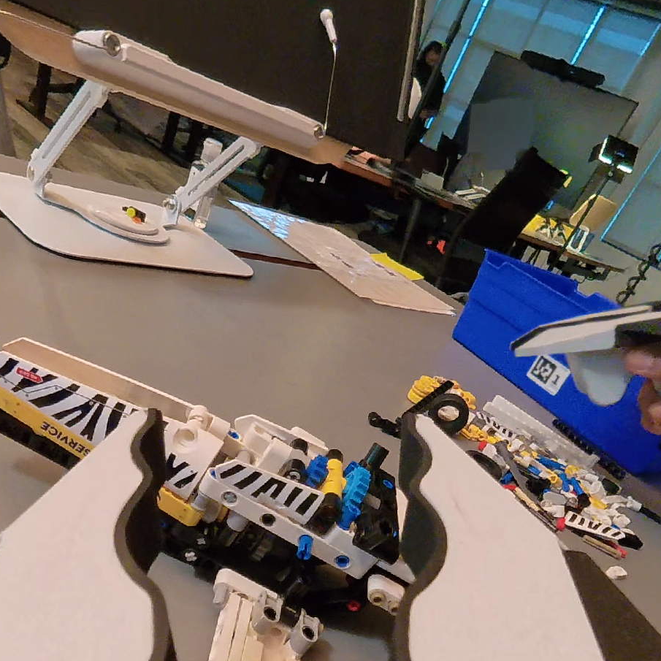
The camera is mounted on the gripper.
Query: How far does the camera sit from the white stand at pixel column 109, row 228?
Result: 0.537 meters
Query: Compare the depth of the toy brick model at pixel column 260, row 487 and point column 458, row 491; which is closer to the camera?
Result: Point column 458, row 491
Query: Between point column 566, row 334 and point column 79, row 150, which is further from where the shot was taken?
Result: Point column 79, row 150
Query: How far is point column 458, row 529 from where the picture was taken?
Result: 0.092 meters
Query: What depth would a depth sensor at the camera report for point column 529, row 470?
Result: 0.447 meters
